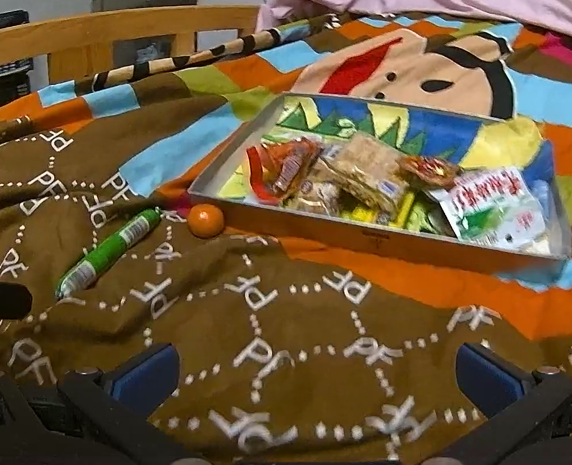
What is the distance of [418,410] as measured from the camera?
19.8 centimetres

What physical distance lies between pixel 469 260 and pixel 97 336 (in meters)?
0.28

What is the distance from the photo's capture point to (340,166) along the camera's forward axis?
0.38m

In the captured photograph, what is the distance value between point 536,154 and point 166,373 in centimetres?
46.4

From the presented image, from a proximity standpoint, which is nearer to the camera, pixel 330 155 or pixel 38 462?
pixel 38 462

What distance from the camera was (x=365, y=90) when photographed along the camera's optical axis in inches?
21.95

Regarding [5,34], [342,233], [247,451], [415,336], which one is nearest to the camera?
[247,451]

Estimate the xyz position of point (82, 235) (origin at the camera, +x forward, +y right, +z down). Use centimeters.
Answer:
(33.3, -17.1, 0.2)

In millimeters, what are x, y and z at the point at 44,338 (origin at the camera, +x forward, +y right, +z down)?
(218, -142, 61)

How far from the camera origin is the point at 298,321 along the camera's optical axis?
0.28 metres

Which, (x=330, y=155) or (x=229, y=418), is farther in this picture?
(x=330, y=155)

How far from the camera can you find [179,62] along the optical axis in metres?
0.64

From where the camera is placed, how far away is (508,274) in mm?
316

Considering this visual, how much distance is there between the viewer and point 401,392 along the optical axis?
0.693ft

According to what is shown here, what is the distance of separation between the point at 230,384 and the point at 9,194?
0.28 m

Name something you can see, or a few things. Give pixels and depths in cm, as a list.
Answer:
- small orange fruit (205, 221): 37.1 cm
- wooden bed rail (84, 42): 60.2 cm
- green sausage-shaped snack stick (112, 248): 31.8 cm
- shallow cardboard box (370, 241): 35.0 cm

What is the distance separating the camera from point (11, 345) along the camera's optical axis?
0.20 metres

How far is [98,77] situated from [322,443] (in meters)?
0.59
